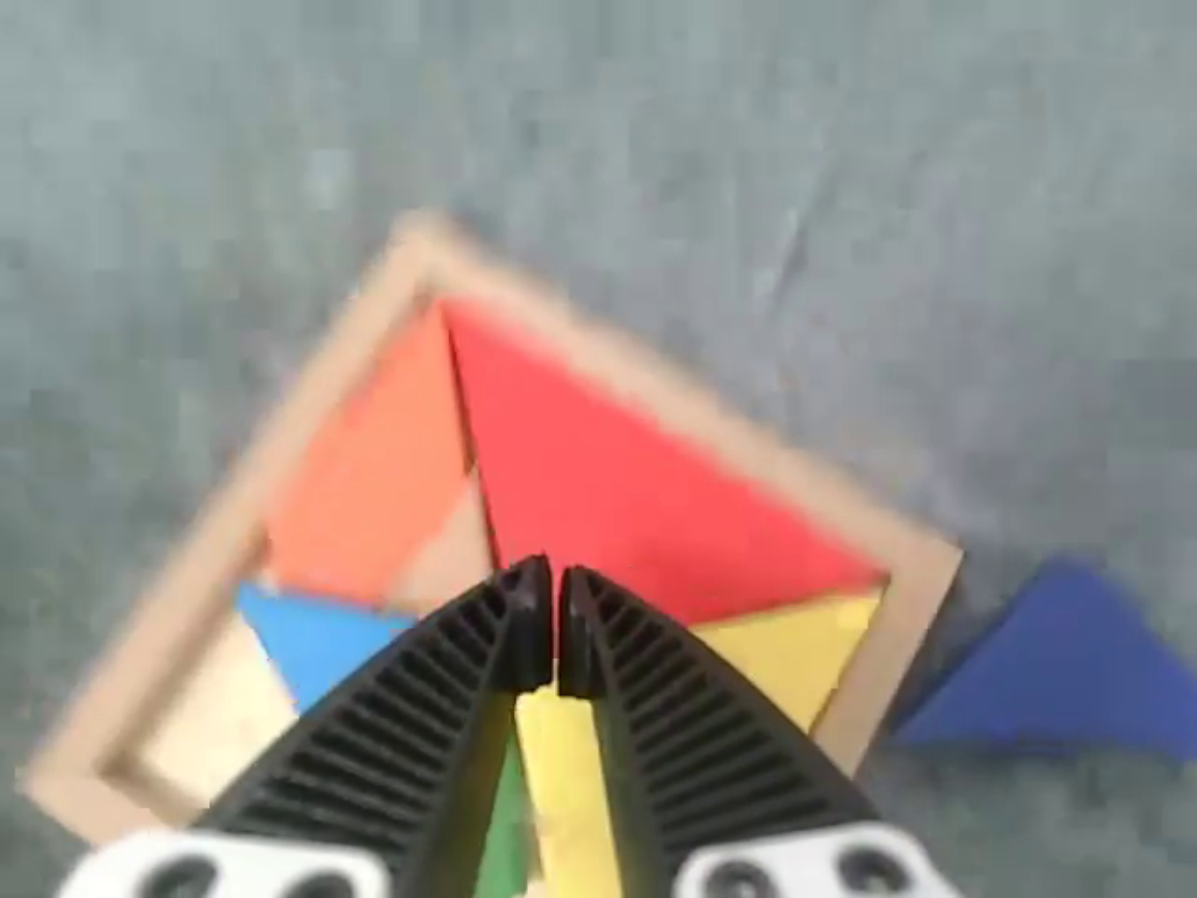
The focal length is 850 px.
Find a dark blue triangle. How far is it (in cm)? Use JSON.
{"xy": [1070, 674], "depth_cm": 15.1}
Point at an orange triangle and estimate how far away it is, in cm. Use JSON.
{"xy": [380, 481], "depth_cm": 15.5}
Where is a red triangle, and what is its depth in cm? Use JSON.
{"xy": [588, 485], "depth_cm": 15.5}
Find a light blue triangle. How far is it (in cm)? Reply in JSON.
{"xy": [318, 640], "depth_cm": 14.4}
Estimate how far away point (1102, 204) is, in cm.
17.7
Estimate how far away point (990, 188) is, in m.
0.178
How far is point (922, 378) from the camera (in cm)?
17.0
